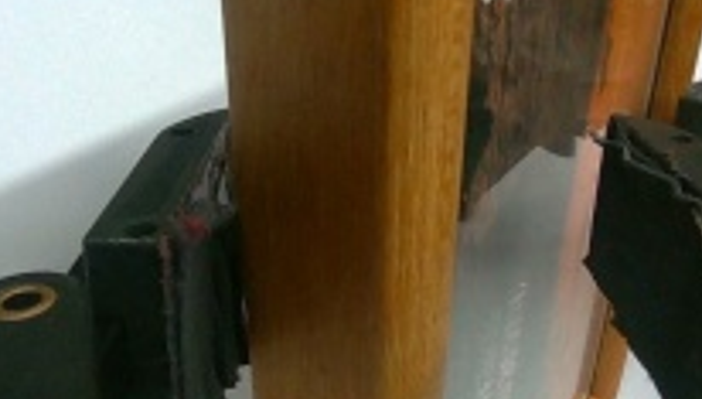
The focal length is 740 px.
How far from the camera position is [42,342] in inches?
2.48

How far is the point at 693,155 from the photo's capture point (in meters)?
0.09

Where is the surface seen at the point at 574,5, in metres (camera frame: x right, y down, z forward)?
(0.030, -0.026, 0.097)

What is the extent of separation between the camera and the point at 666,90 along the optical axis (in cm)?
13.3

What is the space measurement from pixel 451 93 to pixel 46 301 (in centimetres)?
4.1

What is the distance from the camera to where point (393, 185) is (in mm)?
62

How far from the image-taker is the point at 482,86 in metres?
0.08

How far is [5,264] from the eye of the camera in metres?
0.18

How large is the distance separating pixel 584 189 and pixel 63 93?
0.16 metres

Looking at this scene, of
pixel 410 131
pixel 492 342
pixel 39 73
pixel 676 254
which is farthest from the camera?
pixel 39 73

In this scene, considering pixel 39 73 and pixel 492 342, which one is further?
pixel 39 73

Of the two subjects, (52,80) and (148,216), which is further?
(52,80)

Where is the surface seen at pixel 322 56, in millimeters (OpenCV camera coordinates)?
(-2, -12, 62)

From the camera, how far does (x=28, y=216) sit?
19.5 centimetres

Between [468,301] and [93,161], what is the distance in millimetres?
152

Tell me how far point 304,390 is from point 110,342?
22 millimetres

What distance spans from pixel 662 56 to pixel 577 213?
0.03m

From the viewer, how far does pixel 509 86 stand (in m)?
0.09

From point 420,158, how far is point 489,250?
3.8 cm

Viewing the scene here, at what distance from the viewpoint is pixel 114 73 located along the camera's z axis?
24.1 cm

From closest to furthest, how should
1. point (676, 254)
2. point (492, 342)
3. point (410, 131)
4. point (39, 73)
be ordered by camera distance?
point (410, 131)
point (676, 254)
point (492, 342)
point (39, 73)

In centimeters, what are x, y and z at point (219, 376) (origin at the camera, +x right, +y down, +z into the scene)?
(-1.4, 1.9, 8.2)

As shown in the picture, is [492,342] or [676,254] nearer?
[676,254]
